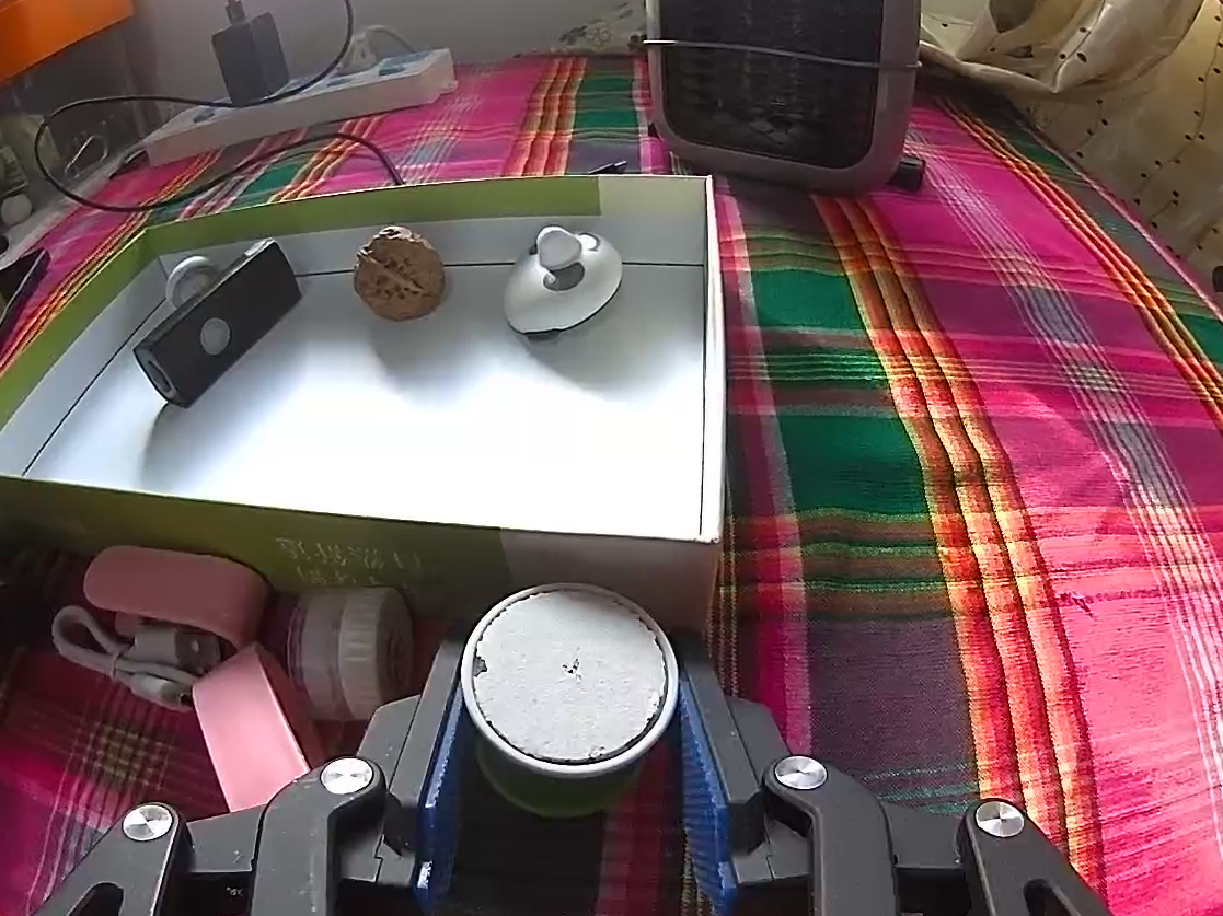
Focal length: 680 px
Q1. To grasp the white round gadget at pixel x=566, y=278, what opening width is needed, in millimeters?
A1. about 39 mm

Q2. How far does the white round gadget at pixel x=566, y=278 lie from the point of view of this shot, in millimeters?
A2. about 193 mm

Q3. What's the camera's distance to the box at pixel x=457, y=461, in millimeters?
A3. about 175 mm

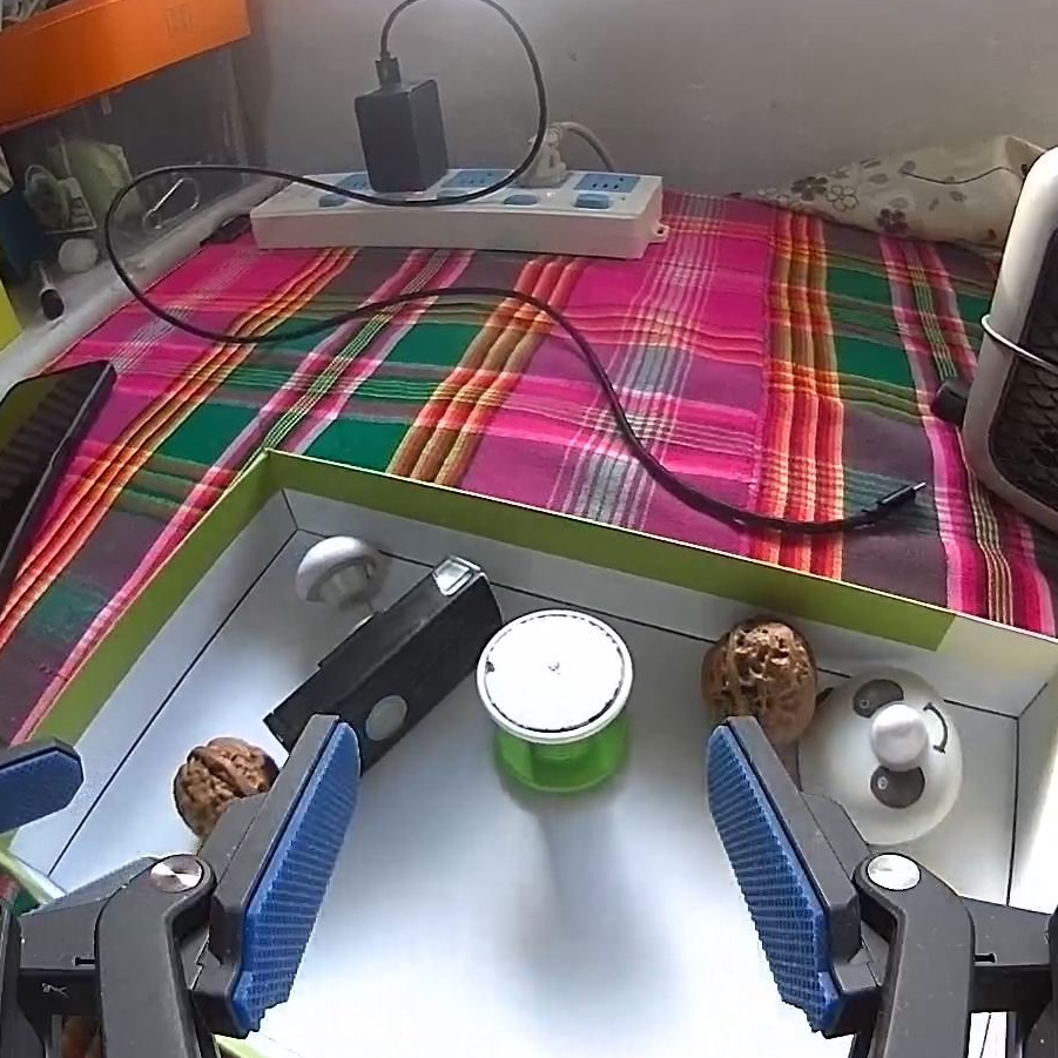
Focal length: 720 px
Q4. To grasp the small round whitish container, what opening width is needed, in millimeters?
A4. about 31 mm

Q5. How far does the tray at pixel x=534, y=992 lie from the point of view of this shot, in millimeters?
A5. about 136 mm

Q6. What's the camera's distance to the small round whitish container, in millimeters?
A6. about 155 mm

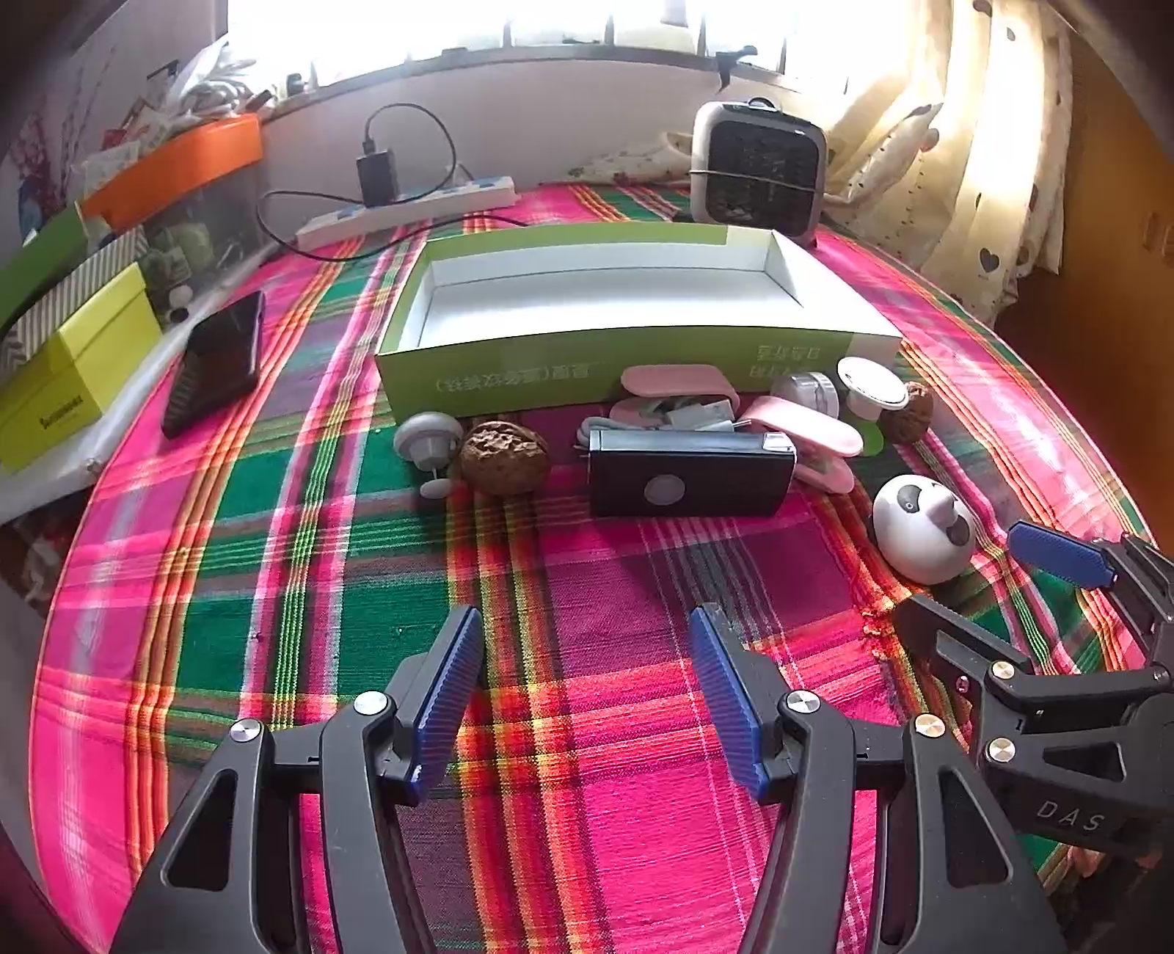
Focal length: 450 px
Q7. To grasp the walnut at pixel x=503, y=455, what opening width is needed, in millimeters?
A7. about 30 mm

Q8. How far does the walnut at pixel x=503, y=455 lie from the point of view of this shot, in millimeters?
A8. about 141 mm

Q9. What's the camera's distance to the long shallow green box at pixel x=507, y=319, in millimeters?
A9. about 229 mm

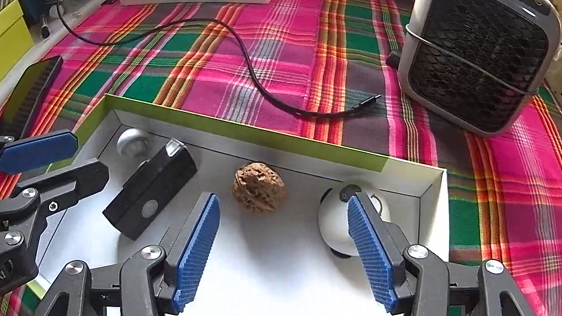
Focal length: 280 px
Q10. How far does the walnut lie from the point of view of this shot, in millimeters?
A10. about 144 mm

